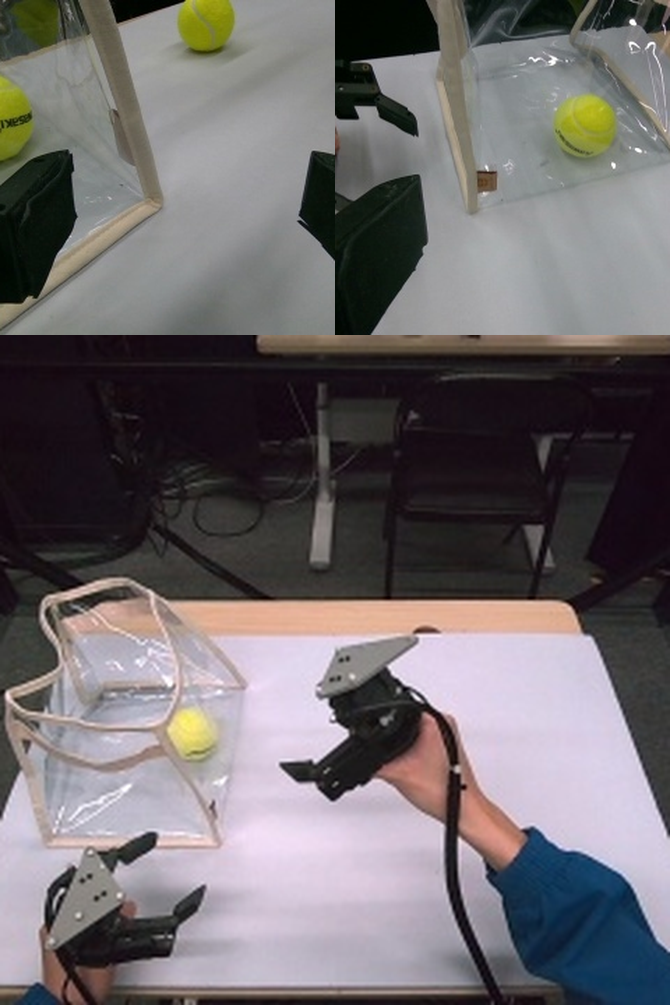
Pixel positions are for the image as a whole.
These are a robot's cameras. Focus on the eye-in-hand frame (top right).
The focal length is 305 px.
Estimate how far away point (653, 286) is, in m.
0.265
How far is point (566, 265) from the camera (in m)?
0.271
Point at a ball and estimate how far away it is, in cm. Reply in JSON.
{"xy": [585, 126], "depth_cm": 30.0}
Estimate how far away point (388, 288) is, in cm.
6.8
